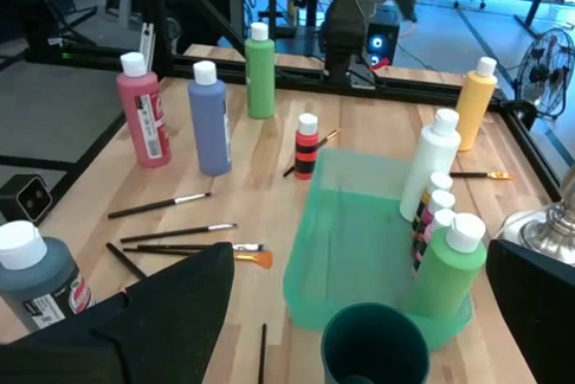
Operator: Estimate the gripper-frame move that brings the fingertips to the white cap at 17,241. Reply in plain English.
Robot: The gripper should go 224 millimetres to the left, 63 millimetres down and 131 millimetres forward.
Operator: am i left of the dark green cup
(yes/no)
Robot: yes
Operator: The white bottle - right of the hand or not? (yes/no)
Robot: yes
